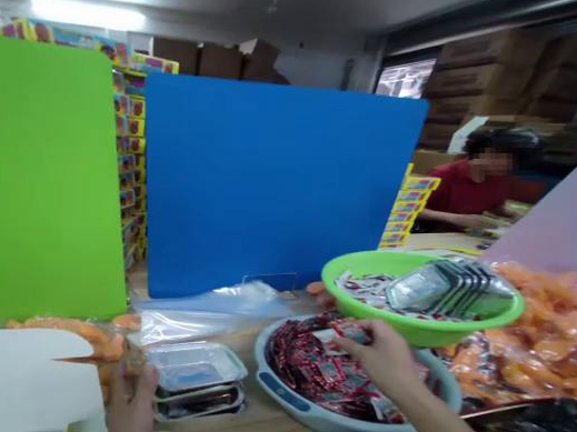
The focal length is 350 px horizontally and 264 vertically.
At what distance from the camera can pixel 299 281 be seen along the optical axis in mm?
945

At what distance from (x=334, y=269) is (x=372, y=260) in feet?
0.37

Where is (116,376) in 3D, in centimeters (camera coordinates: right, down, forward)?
(-20.9, 26.5, 36.2)

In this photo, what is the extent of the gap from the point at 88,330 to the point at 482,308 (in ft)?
2.20

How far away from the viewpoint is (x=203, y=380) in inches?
16.88

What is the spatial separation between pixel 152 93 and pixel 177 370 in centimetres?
60.3

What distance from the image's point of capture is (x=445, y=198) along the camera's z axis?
2.15m

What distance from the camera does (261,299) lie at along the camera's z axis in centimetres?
83.0

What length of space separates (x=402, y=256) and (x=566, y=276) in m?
0.34

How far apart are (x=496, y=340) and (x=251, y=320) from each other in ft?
1.54

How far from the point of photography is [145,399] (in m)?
0.31

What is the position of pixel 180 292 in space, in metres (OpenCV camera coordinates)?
(-0.257, 0.242, 0.775)

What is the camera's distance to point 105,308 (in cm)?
61.2

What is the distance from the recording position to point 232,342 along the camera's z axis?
26.24 inches

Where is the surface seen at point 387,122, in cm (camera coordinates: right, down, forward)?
(18.8, -24.1, 83.6)

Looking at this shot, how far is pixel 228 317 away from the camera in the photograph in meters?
0.73

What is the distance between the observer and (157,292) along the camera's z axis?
2.495ft
